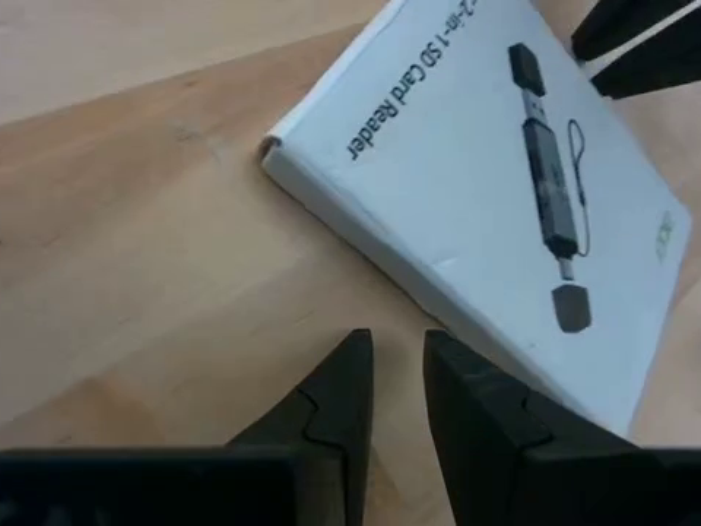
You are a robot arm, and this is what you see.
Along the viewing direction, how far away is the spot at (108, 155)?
9.3 centimetres
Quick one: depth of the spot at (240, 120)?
10.5 centimetres
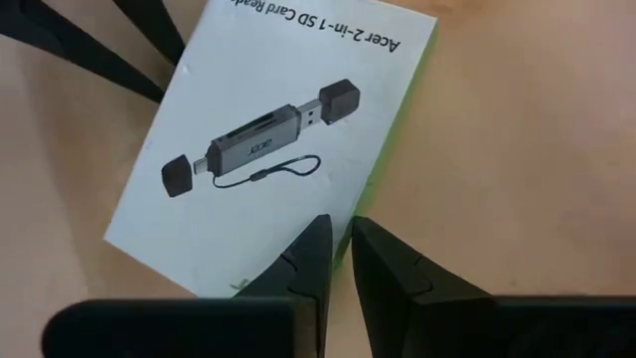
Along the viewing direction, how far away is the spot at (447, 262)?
11.1 centimetres
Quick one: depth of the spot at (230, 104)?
11.9 centimetres
